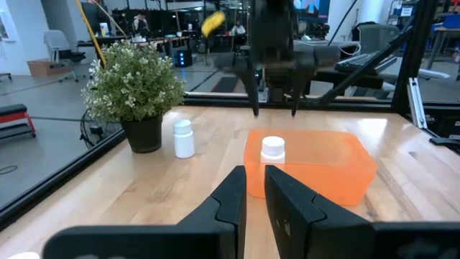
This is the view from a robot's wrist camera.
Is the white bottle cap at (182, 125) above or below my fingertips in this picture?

above

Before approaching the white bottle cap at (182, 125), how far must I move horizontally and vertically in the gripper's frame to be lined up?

left: 10.5 centimetres, down: 8.4 centimetres

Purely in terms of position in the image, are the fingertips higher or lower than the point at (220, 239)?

higher

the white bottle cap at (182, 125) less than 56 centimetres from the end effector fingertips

yes

